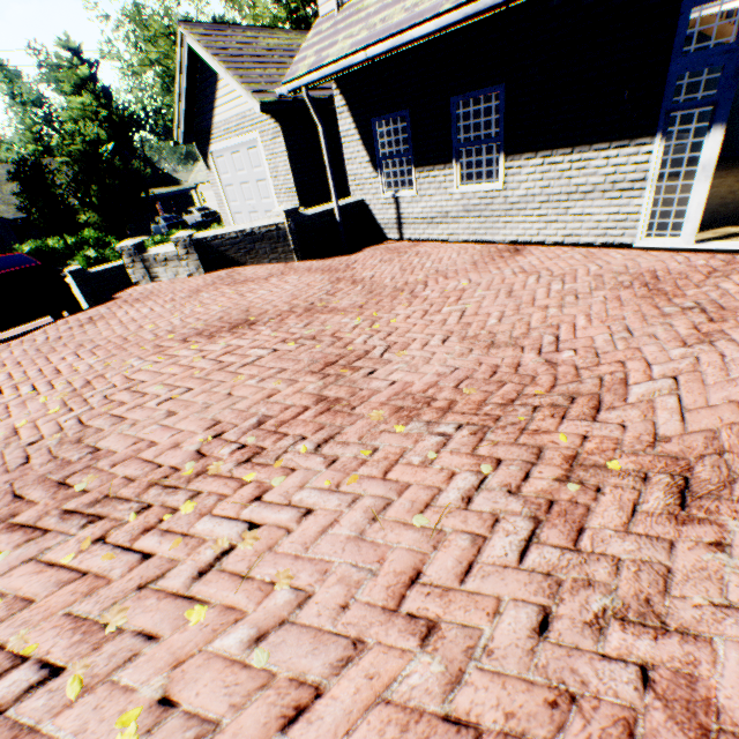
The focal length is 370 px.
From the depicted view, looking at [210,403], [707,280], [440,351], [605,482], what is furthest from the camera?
[707,280]

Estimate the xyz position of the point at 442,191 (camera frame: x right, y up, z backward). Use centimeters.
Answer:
(154, 375, -776)

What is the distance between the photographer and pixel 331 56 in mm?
6754

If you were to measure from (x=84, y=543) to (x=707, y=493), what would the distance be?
3.74 metres

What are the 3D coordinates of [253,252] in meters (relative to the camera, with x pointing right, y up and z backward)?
(-2.57, 2.60, -8.20)

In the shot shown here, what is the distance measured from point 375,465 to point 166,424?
6.65ft

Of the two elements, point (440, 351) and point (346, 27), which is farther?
point (346, 27)

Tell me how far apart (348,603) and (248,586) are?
550 mm

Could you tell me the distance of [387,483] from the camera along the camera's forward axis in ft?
8.07

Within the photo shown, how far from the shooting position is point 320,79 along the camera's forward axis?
686 centimetres

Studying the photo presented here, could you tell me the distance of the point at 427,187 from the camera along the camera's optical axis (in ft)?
26.1

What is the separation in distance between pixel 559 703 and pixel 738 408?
8.26ft

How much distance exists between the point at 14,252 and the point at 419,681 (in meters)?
33.8

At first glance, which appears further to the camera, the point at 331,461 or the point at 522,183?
the point at 522,183

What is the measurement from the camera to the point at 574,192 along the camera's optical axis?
20.2 feet

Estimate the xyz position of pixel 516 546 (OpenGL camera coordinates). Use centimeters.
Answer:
(79, -95, -198)

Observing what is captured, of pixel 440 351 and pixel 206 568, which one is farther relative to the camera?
pixel 440 351

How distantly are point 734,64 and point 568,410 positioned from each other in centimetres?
512

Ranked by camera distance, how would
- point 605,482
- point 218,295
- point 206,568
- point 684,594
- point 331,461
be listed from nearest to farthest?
point 684,594
point 206,568
point 605,482
point 331,461
point 218,295

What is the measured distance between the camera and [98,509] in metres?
2.55

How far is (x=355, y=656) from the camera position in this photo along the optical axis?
162 cm

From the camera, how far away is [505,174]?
678 cm

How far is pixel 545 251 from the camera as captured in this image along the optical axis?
669cm
